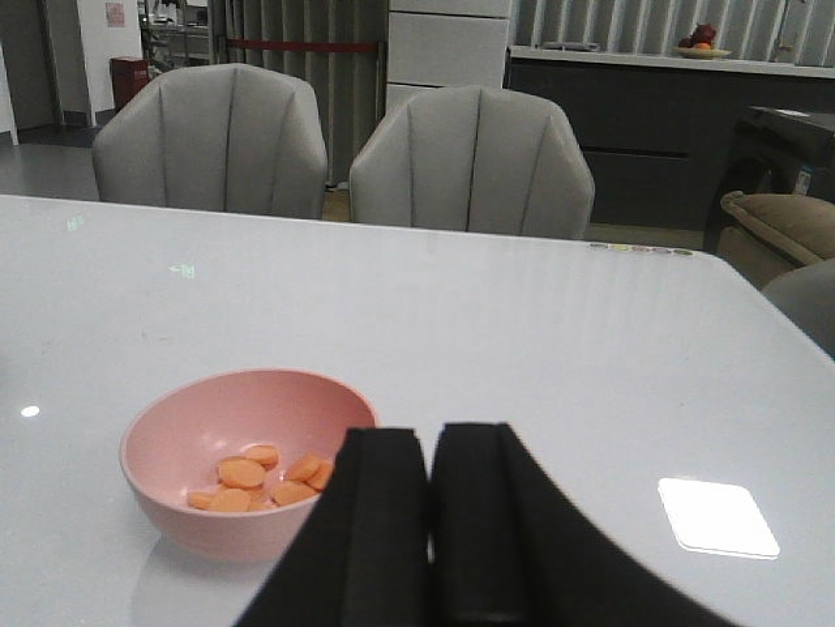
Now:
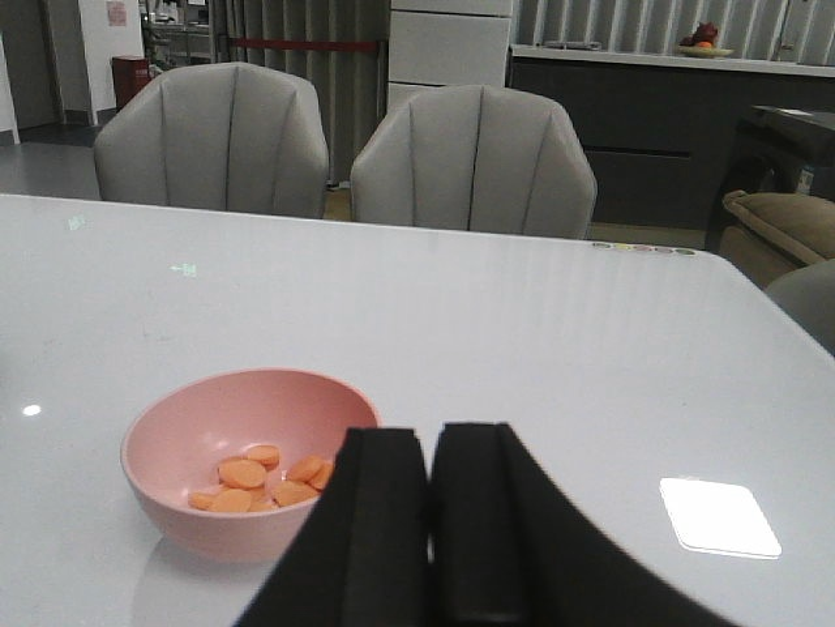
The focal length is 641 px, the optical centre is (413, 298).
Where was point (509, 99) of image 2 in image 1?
[507, 101]
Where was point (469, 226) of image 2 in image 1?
[467, 227]
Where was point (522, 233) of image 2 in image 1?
[521, 233]
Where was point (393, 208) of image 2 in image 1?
[392, 209]
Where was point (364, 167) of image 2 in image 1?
[363, 168]
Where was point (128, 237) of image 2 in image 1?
[127, 237]
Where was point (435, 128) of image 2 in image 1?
[433, 129]
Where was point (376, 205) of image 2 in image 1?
[375, 206]
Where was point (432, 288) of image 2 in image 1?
[431, 288]
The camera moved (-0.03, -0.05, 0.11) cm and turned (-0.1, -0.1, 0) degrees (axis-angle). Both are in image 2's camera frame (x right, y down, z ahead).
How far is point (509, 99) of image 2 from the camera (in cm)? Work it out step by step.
Same point in image 1: (507, 101)
Lens distortion: small
Corrected for the turn = (507, 101) rotated by (0.1, 0.1, 0) degrees = (508, 100)
Disparity in x = 508 - 509 = -1 px, too small to triangulate
Depth: about 130.9 cm
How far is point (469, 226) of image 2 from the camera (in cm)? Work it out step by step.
Same point in image 1: (467, 227)
Lens distortion: small
Corrected for the turn = (467, 227) rotated by (0.1, 0.1, 0) degrees = (468, 226)
Disparity in x = 468 - 469 = -1 px, too small to triangulate
Depth: about 134.4 cm
